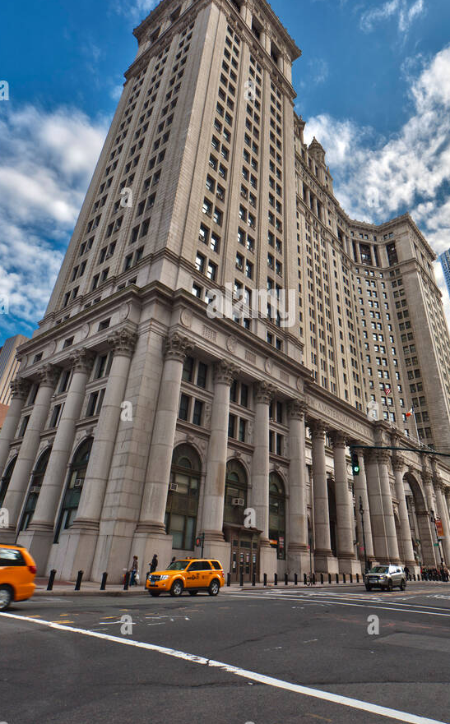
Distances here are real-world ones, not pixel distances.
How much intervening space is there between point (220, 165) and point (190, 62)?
12.8m

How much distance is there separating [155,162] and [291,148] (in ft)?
74.1

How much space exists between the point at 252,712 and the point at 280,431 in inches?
1413

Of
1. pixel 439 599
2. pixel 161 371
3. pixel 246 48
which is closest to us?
pixel 439 599

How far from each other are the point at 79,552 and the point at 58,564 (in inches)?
89.0

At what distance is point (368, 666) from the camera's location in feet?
26.7

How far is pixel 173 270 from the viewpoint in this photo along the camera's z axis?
33975 millimetres

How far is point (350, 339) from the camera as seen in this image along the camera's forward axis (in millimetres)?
72612

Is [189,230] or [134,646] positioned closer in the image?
[134,646]

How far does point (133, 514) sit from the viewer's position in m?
27.8

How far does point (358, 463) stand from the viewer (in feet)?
66.9

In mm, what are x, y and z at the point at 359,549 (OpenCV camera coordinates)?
(14823, 20471, 50566)

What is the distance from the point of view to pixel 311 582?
117ft

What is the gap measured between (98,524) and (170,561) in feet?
16.2

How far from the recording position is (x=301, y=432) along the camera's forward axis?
136 ft

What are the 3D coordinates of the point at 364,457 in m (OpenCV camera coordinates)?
(16.92, 11.35, 54.88)

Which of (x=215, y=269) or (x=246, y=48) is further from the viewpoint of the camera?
(x=246, y=48)

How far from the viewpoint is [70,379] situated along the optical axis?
37.5 meters

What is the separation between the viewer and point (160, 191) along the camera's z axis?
38565 millimetres

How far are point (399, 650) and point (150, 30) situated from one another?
248 ft

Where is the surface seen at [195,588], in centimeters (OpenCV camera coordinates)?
(-141, 1115, 2331)

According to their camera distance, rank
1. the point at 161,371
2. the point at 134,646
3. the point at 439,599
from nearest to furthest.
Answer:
the point at 134,646 → the point at 439,599 → the point at 161,371

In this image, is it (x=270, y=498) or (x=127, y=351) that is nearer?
(x=127, y=351)
